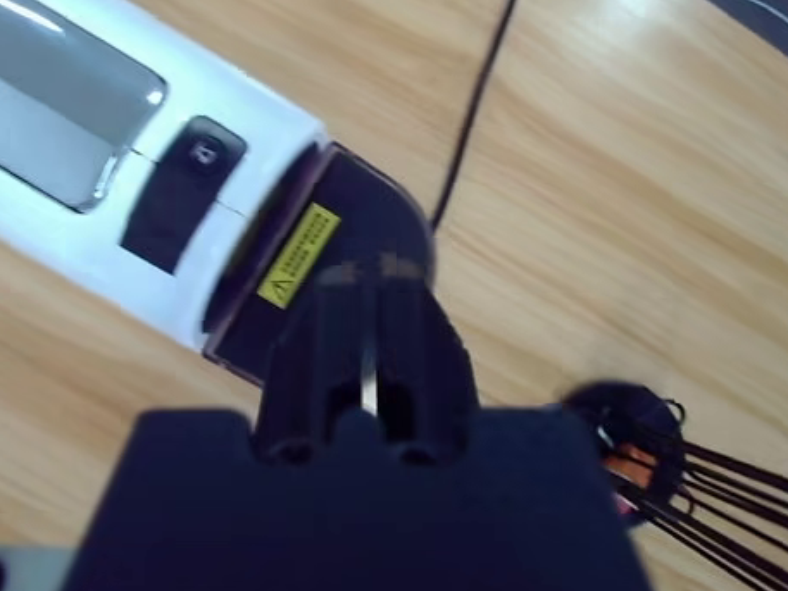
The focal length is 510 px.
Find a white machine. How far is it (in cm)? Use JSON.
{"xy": [18, 92], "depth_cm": 15.6}
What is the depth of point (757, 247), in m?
0.40
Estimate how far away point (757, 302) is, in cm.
40.4
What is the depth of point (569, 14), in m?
0.40
